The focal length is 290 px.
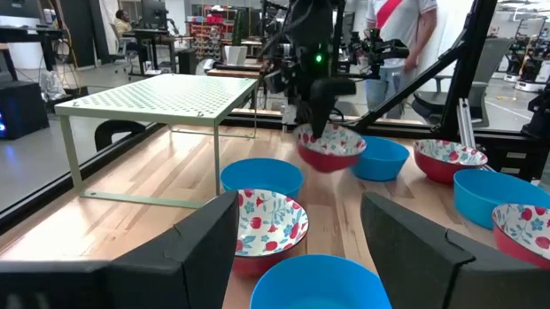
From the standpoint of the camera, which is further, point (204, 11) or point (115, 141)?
point (204, 11)

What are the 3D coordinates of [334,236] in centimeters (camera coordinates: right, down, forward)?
(7.6, 10.6, 36.6)

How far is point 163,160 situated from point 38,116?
346.2 centimetres

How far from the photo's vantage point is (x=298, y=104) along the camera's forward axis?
0.513 metres

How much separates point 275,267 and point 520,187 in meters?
0.426

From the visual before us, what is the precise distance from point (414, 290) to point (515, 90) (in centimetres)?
449.5

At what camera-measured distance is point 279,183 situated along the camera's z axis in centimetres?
44.7

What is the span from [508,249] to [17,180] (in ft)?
9.027

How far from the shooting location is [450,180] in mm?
493

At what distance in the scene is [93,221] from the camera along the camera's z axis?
0.382 meters

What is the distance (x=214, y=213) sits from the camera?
8.2 cm

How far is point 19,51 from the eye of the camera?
3496 mm

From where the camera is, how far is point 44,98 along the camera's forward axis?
11.502 ft

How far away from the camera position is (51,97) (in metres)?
3.537

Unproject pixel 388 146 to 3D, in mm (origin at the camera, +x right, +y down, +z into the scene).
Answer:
(230, -16, 577)

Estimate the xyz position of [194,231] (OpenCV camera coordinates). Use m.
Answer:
(-0.020, 0.019, 0.071)

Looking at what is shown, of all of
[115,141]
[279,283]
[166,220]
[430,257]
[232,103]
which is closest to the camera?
[430,257]

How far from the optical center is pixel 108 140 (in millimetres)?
619

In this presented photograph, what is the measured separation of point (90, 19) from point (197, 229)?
4607mm

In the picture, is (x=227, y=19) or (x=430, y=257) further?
(x=227, y=19)

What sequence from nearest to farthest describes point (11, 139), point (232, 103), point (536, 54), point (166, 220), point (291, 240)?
point (291, 240) → point (166, 220) → point (232, 103) → point (11, 139) → point (536, 54)

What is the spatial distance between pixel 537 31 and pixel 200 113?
442.5cm

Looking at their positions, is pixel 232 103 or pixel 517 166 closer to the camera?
pixel 232 103
